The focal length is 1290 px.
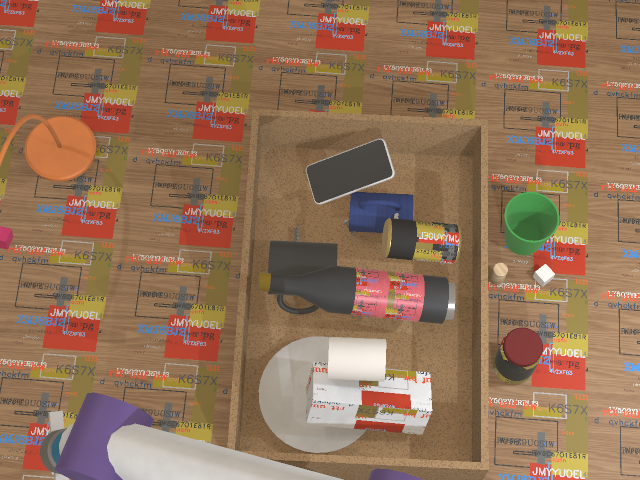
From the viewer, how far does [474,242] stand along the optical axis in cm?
220.3

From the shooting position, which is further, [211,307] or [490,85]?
[490,85]

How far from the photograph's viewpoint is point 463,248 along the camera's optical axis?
7.317 ft

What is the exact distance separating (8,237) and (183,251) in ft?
1.199

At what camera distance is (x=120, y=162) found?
2.288 metres

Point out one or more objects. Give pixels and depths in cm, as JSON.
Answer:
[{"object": "box", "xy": [370, 401], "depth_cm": 201.6}, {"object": "mug", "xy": [377, 210], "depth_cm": 217.8}]

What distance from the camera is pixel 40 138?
228.4 cm

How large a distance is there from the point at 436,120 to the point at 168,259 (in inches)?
20.32

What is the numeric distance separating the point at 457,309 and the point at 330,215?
27.5 cm

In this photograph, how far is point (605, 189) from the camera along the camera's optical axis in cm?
227.9

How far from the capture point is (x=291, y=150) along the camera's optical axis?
2.298 meters

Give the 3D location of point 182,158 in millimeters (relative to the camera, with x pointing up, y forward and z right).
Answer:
(145, 2292, -244)

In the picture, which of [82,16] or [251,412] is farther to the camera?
[82,16]

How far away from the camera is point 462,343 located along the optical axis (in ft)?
7.104

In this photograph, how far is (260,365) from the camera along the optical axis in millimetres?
2147

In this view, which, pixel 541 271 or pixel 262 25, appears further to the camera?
pixel 262 25

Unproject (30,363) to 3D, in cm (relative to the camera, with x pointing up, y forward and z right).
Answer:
(-20.5, 214.6, -48.1)

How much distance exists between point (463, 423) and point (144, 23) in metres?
0.942
